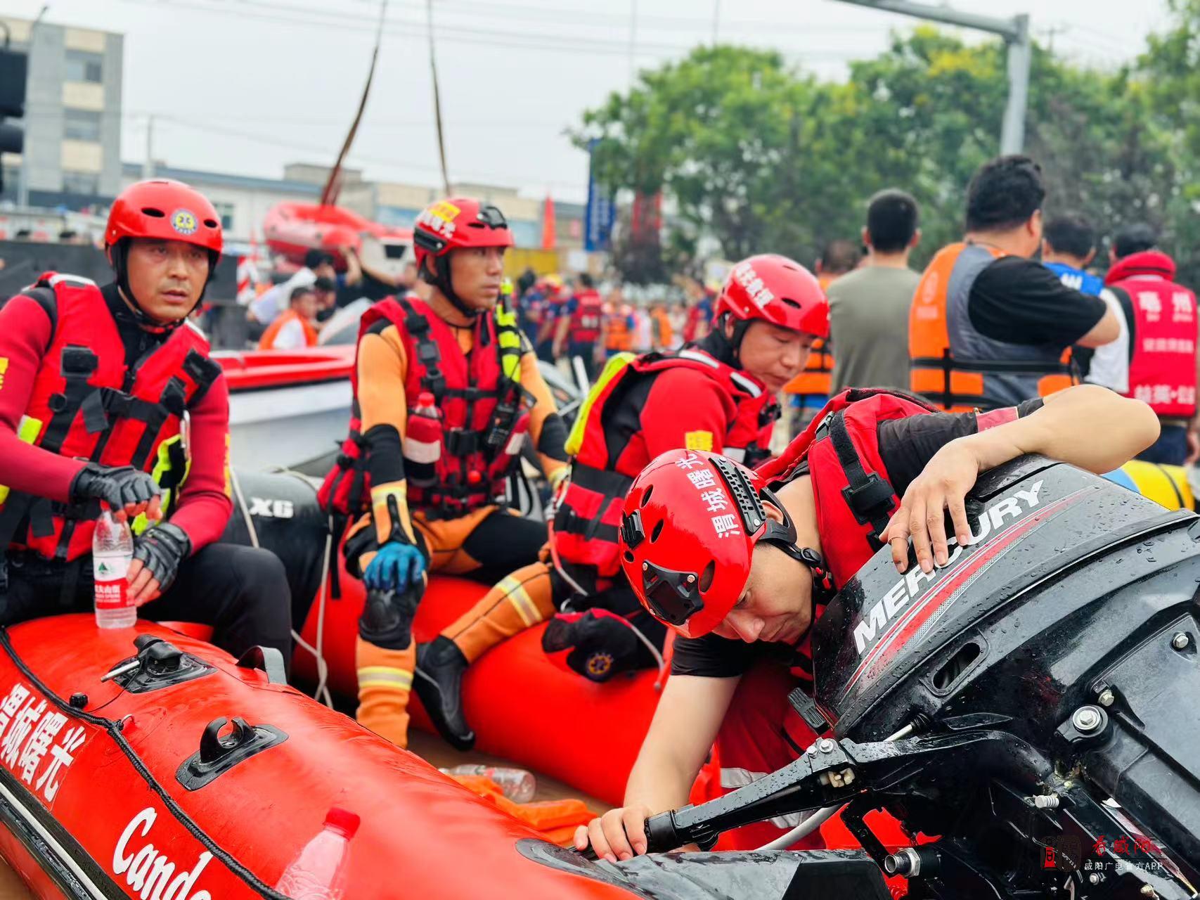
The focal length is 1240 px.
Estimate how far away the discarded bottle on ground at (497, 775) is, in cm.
409.0
